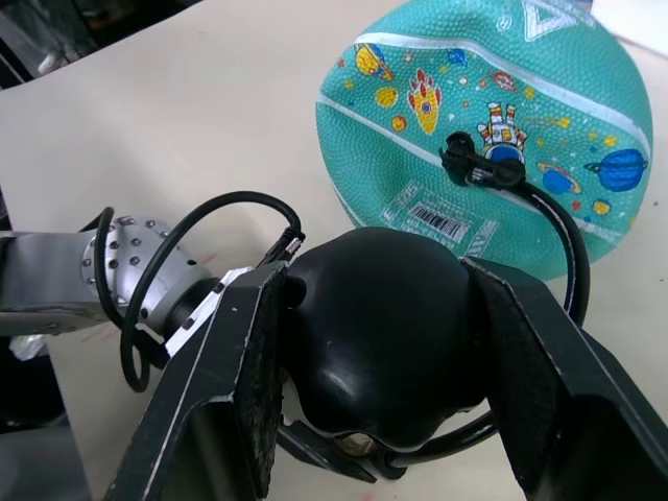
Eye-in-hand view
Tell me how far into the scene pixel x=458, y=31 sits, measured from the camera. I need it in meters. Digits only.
0.193
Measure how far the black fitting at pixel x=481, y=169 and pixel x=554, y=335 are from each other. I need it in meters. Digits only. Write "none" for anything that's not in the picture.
0.148
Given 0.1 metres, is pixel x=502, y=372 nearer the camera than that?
Yes
